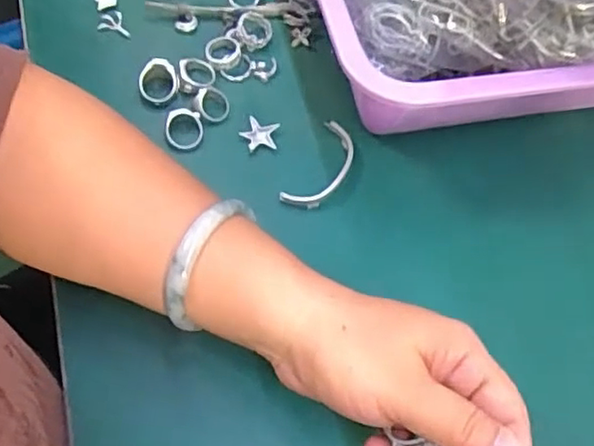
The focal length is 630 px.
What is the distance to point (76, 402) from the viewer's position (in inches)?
12.45

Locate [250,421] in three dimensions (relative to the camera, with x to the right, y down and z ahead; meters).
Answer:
(-0.025, 0.105, 0.326)

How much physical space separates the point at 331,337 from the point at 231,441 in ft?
0.34

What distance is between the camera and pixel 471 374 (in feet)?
0.88

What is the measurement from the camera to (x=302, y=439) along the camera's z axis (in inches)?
12.75

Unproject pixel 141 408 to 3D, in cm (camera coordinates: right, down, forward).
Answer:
(-8.2, 9.8, 32.2)

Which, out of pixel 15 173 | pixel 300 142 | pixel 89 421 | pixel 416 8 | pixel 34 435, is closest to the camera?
pixel 34 435

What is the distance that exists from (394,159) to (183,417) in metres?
0.20

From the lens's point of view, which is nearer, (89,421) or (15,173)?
(15,173)

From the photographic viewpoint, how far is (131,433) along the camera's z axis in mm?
317

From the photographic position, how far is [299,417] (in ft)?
1.07

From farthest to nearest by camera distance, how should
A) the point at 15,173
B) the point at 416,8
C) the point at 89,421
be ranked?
the point at 416,8, the point at 89,421, the point at 15,173

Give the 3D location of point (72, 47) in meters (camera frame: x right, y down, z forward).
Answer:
(-0.147, -0.115, 0.405)

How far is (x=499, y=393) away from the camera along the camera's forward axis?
26.8 centimetres

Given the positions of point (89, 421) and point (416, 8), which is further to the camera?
point (416, 8)

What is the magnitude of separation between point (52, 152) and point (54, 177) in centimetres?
1.1

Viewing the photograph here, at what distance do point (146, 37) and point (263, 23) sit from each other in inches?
3.12

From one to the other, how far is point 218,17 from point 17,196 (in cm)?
20.4

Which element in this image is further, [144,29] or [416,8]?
[144,29]

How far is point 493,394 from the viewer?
26.8 cm

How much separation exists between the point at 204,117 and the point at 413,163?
0.441 feet

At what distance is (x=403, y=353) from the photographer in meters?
0.25

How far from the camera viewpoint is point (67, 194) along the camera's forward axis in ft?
0.93
